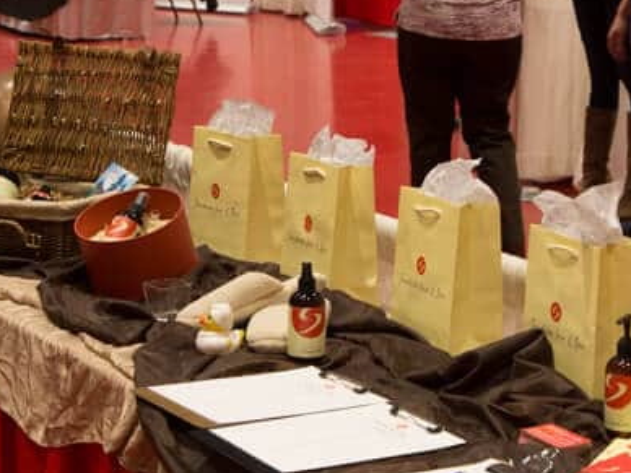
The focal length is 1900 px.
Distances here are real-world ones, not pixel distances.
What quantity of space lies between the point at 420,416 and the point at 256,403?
21 centimetres

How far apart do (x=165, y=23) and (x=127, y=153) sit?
8115 millimetres

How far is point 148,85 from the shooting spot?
11.1 feet

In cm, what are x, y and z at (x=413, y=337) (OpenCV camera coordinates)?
(13, 14, 258)

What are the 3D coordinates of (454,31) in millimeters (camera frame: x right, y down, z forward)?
(355, -523, 4845)

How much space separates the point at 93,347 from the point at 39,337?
0.11m

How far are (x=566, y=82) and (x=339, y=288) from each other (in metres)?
3.94

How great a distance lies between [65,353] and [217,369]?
25 centimetres

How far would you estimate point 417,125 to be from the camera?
5.04 meters

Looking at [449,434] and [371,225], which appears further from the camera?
[371,225]

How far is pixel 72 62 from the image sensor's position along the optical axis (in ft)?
11.3

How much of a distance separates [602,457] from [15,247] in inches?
54.3

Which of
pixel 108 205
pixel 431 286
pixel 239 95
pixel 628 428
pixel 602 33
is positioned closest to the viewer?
pixel 628 428

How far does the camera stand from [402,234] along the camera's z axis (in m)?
2.61

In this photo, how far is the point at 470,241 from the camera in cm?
249

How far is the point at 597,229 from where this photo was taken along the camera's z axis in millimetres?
2259

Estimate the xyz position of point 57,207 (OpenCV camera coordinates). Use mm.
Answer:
(-419, -48, 3106)

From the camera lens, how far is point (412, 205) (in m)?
2.58

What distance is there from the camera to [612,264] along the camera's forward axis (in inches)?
88.9

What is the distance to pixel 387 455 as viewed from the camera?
2.14 metres

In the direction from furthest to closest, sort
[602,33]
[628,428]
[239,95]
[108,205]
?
1. [239,95]
2. [602,33]
3. [108,205]
4. [628,428]

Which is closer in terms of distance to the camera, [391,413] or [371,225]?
[391,413]

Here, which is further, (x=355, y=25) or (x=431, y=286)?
(x=355, y=25)
